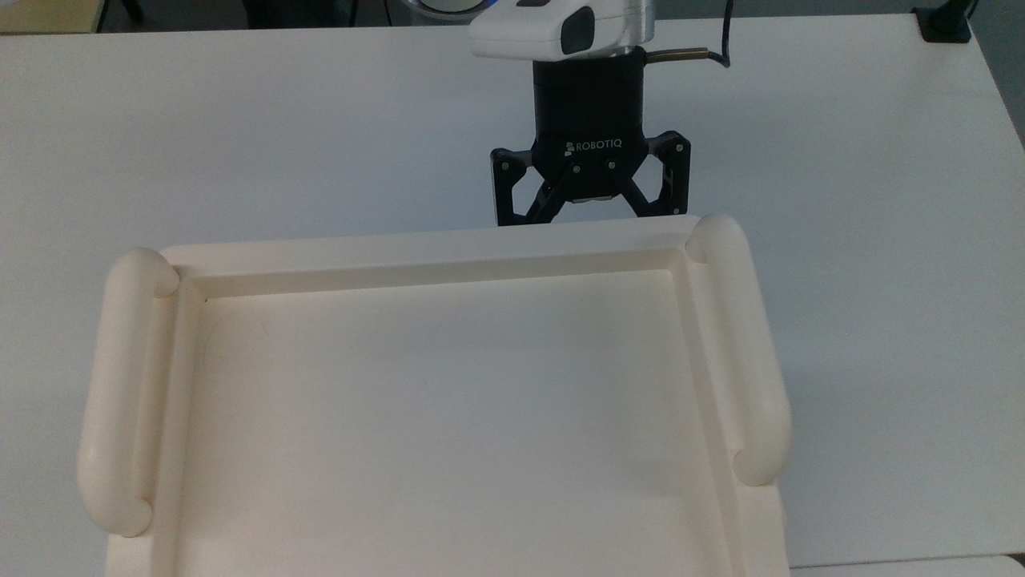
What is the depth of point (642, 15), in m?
0.441
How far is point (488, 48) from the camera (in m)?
0.424
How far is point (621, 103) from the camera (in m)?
0.463
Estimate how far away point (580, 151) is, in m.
0.498
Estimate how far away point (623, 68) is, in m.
0.454
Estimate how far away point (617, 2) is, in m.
0.423
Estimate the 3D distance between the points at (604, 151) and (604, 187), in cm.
2.6
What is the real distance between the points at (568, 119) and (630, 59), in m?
0.054
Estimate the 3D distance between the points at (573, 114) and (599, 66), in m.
0.034
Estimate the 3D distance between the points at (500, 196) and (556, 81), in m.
0.089
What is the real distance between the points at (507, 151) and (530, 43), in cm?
11.0
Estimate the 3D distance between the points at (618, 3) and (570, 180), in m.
0.122
